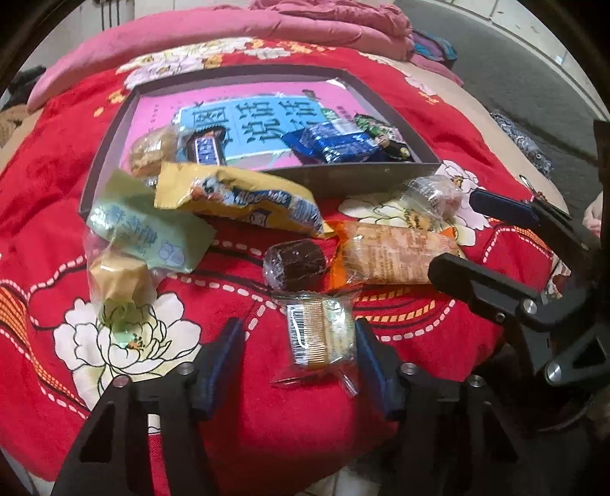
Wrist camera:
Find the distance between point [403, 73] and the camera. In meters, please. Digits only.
0.390
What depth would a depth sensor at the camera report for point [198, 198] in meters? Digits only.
0.100
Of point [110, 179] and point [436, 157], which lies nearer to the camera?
point [110, 179]
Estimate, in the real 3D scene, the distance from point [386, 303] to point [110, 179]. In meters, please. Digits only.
0.183
